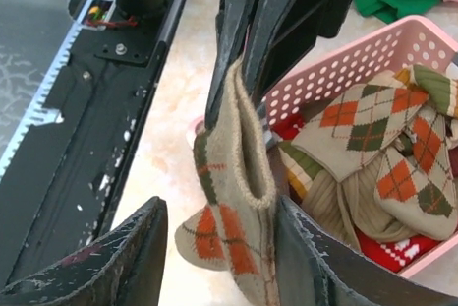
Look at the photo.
compared to the beige orange-and-green argyle fabric sock at (244, 212), is the pink perforated plastic basket at (409, 42) closer to or farther from the camera?
Farther
The pink perforated plastic basket at (409, 42) is the goal: which vertical direction on screen gets the beige orange-and-green argyle fabric sock at (244, 212) there?
Up
which way sideways does the pink perforated plastic basket at (409, 42) need to go in the picture to line up with the gripper?
Left
The pink perforated plastic basket at (409, 42) is fixed in place; which horizontal direction should the beige orange-and-green argyle fabric sock at (244, 212) be shifted to reach it?
Right
